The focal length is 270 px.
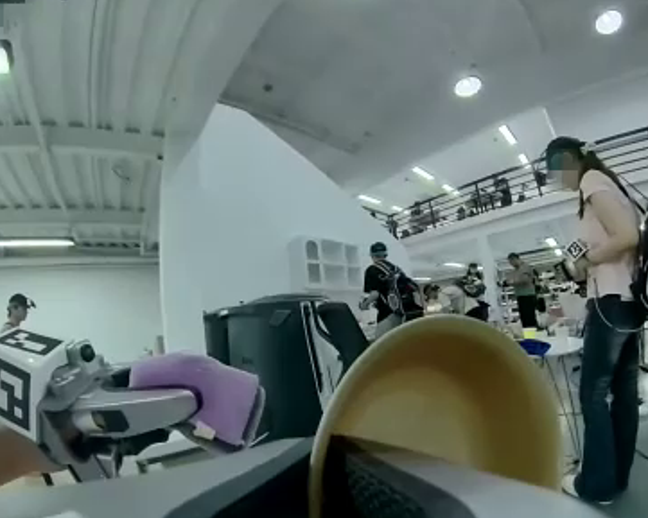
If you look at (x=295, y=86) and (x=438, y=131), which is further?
(x=438, y=131)

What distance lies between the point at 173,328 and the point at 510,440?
175.8 centimetres

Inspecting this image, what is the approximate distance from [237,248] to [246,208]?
1.509 ft

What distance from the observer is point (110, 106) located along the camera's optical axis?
1.62 meters

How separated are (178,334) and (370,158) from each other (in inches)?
260.48

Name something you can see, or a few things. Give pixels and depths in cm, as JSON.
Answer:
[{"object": "bowl", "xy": [438, 404], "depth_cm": 12.1}]

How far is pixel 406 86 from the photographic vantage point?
16.111ft

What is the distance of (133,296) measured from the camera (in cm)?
401.2

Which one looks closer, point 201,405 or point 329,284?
point 201,405

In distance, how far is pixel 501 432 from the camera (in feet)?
0.36

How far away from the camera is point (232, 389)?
19.4 centimetres

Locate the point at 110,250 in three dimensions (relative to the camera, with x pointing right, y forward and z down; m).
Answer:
(-3.592, 3.947, -0.260)

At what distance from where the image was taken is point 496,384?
118mm

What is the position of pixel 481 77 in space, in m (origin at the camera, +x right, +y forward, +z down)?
(2.998, 4.471, -3.625)

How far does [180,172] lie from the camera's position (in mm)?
1762

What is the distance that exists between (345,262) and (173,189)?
2117 mm

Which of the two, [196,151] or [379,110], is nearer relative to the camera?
[196,151]

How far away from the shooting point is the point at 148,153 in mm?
2030
